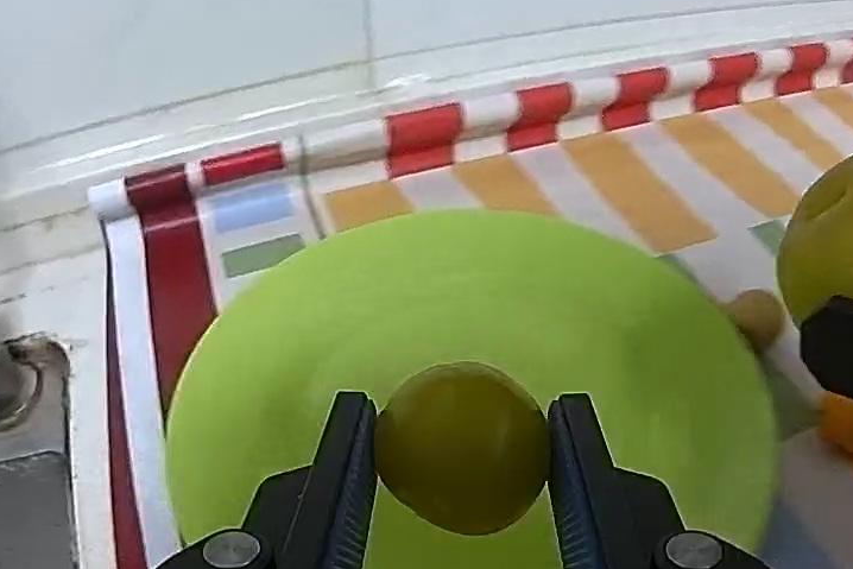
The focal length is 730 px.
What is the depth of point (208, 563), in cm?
7.5
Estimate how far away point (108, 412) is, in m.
0.274
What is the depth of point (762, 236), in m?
0.361
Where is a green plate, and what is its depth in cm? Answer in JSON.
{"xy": [280, 373], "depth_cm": 27.6}
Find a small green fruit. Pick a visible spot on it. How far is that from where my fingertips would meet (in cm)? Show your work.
Where the fingertips would meet: at (459, 419), depth ≈ 13.1 cm
Small green fruit: at (465, 465), depth ≈ 11.0 cm
Forward = object depth − fingertip depth = 11.0 − 13.1 = -2.1 cm
Right of the fingertips ≈ 0.1 cm
Down from the fingertips ≈ 0.2 cm
Total distance = √(forward² + right² + down²) = √((-2.1)² + 0.1² + 0.2²) = 2.1 cm
